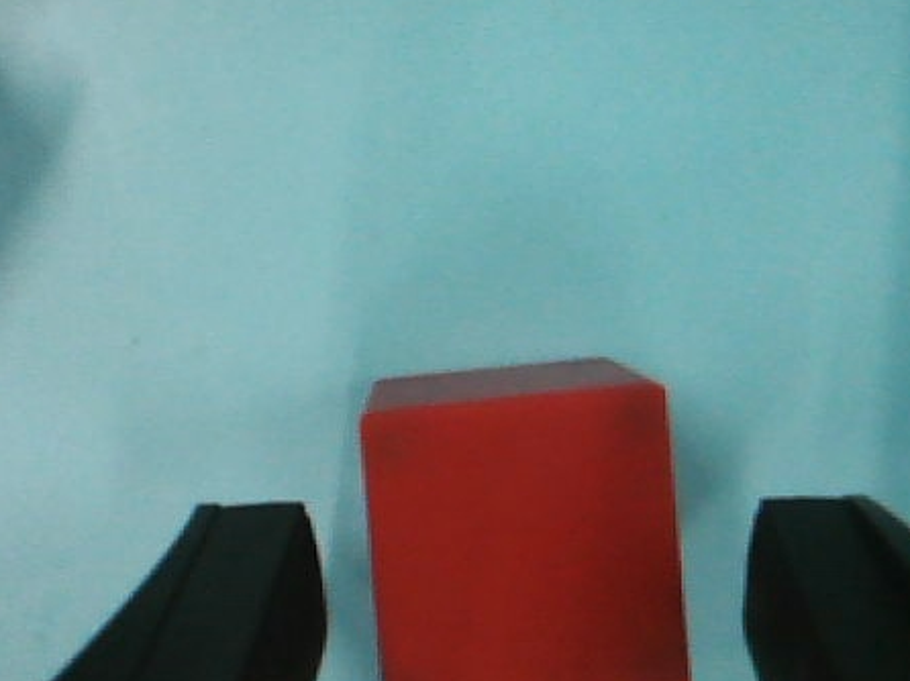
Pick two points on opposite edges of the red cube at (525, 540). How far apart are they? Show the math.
Physical span ≈ 3.5 cm
Endpoints: (371, 554), (676, 527)
Apparent span = √((676 − 371)² + (554 − 527)²) = 306 px
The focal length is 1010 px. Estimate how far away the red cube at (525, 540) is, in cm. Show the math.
Depth = focal length × physical span ÷ apparent span = 1010 × 3.5 ÷ 306 = 11.6 cm
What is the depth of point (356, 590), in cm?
15.0
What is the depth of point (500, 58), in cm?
15.1
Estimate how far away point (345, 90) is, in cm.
14.9
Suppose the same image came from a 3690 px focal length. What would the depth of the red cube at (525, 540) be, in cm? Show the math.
Depth = focal length × physical span ÷ apparent span = 3690 × 3.5 ÷ 306 = 42.2 cm
